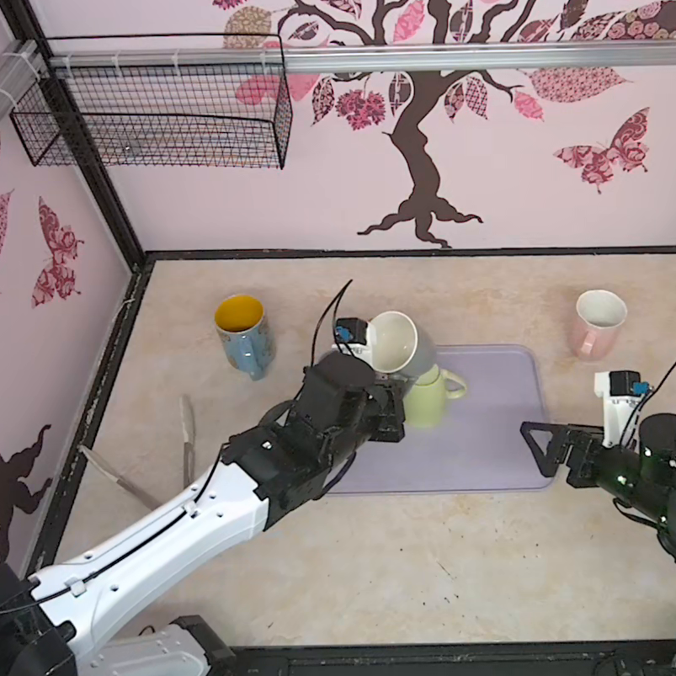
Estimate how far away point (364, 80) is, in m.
1.001
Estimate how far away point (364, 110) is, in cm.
104.5
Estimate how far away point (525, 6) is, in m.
0.908
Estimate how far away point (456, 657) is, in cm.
79.1
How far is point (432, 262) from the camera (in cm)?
124.3
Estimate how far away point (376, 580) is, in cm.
84.7
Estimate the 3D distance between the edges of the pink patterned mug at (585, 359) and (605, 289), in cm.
12.8
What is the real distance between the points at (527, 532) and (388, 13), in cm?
79.3
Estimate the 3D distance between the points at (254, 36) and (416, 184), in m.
0.391
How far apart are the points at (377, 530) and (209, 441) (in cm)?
31.1
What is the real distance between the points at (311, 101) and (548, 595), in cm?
84.2
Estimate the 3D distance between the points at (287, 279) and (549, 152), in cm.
56.0
